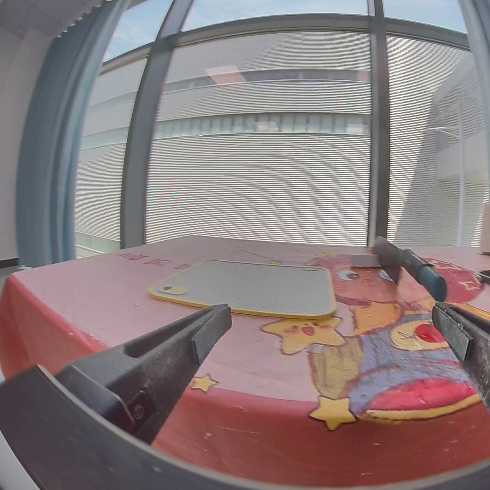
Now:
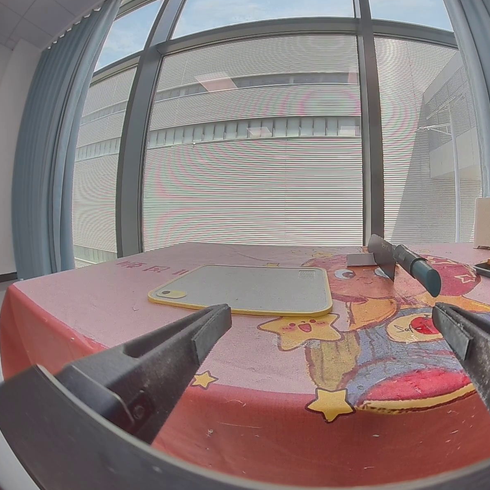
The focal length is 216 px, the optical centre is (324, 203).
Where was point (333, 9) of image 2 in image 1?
[345, 6]
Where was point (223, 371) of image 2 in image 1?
[223, 374]
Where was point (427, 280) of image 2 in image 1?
[433, 287]
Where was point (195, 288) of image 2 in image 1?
[197, 284]
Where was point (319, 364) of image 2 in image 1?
[322, 370]
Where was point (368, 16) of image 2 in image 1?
[381, 14]
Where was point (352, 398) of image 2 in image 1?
[355, 406]
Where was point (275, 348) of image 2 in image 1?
[278, 352]
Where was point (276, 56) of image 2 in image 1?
[286, 51]
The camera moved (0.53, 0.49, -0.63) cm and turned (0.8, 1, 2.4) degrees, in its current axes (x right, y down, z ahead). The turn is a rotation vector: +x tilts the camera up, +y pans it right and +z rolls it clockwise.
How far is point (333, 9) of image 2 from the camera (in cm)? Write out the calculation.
Match in image 1: (345, 6)
Lens distortion: too large to triangulate
Depth ≈ 110.8 cm
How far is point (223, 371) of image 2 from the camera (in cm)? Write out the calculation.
Match in image 1: (223, 374)
Lens distortion: too large to triangulate
Depth ≈ 13.2 cm
